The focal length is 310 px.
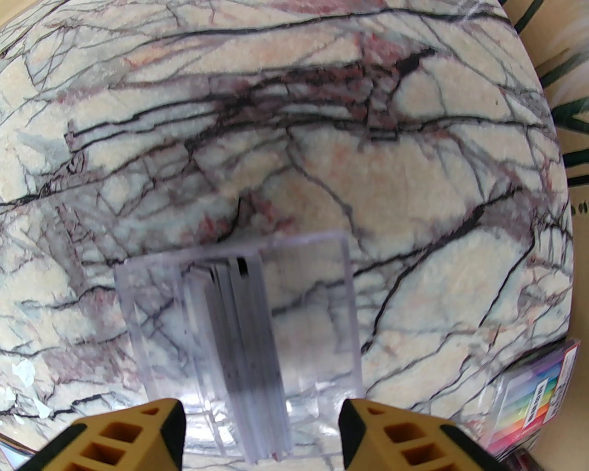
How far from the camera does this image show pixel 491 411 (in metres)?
0.17

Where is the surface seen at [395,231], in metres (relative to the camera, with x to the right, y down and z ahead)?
(0.077, -0.004, 0.173)

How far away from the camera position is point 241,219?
17.3 centimetres

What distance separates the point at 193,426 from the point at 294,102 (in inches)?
8.57

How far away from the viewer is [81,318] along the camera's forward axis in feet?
0.57

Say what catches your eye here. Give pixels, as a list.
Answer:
- clear plastic box (323, 323)
- rainbow-printed packet (537, 400)

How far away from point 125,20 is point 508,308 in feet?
1.21

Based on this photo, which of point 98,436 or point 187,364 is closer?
point 98,436

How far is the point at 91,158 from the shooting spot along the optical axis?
0.566ft

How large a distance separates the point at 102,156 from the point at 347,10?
0.661 ft

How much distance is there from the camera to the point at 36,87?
172 mm

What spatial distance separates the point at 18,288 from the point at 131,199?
125 millimetres

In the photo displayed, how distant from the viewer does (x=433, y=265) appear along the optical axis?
173 mm

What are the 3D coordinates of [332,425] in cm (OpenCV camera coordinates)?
(4.4, 12.5, 17.3)

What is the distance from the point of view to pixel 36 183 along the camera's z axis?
0.17 metres

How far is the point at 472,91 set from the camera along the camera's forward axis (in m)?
0.17

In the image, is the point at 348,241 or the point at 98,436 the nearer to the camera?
the point at 98,436
